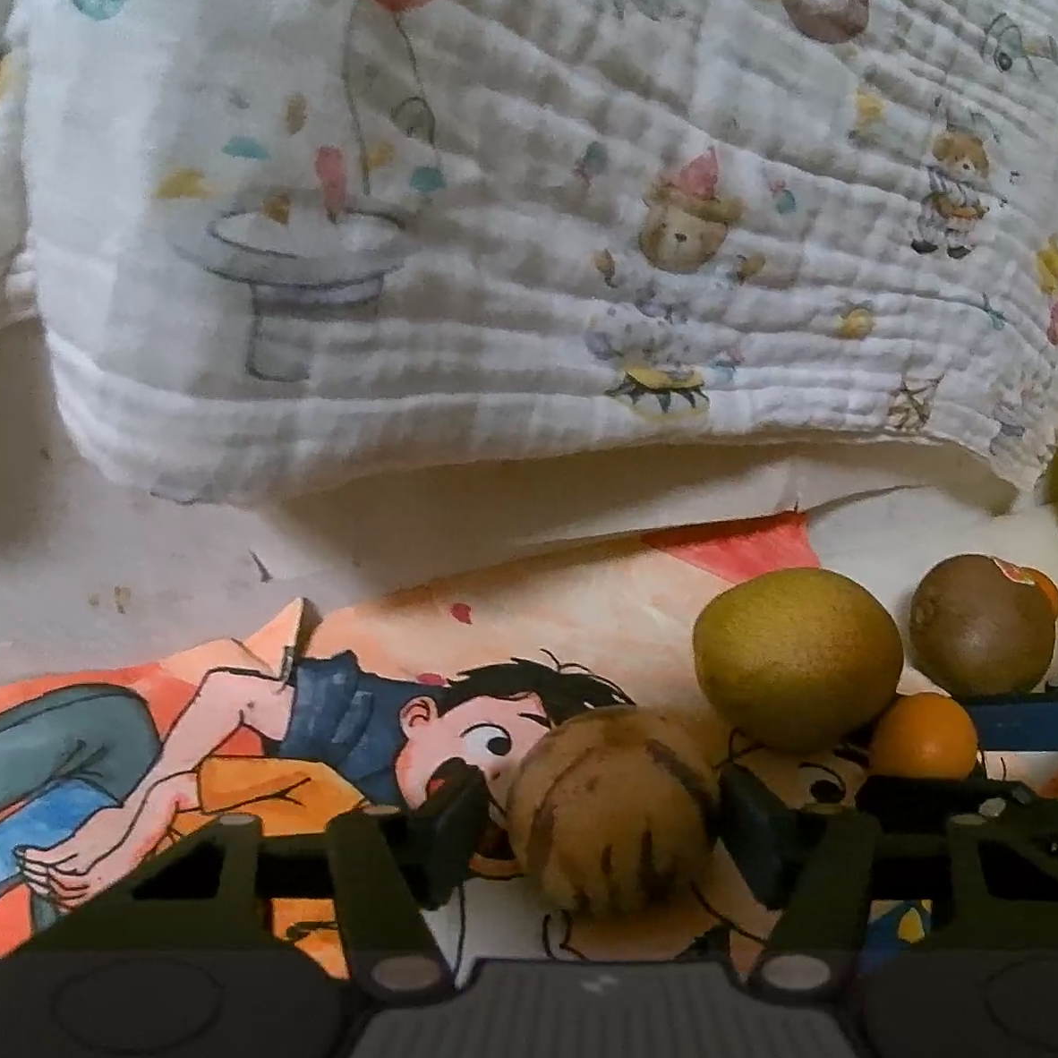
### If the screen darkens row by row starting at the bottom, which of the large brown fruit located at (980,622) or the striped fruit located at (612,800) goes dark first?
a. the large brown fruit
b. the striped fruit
b.

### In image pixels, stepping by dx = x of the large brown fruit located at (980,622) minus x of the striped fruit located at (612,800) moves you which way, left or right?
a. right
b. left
a.

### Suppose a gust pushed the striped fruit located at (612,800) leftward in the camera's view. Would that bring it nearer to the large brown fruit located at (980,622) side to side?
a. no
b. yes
a.

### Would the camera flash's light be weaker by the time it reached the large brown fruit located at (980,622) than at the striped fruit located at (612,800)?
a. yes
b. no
a.

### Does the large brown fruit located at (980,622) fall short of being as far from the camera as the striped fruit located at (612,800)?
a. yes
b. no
b.

